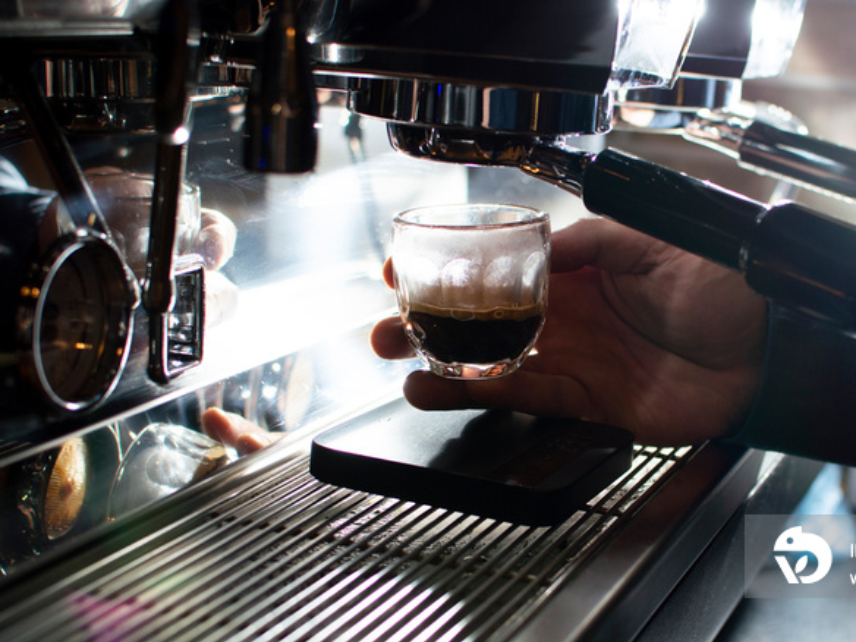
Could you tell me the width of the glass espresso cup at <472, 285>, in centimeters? 6.2 cm
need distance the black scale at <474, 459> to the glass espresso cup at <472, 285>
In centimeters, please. 7.1 cm
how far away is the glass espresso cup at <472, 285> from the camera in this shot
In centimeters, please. 59.4 cm
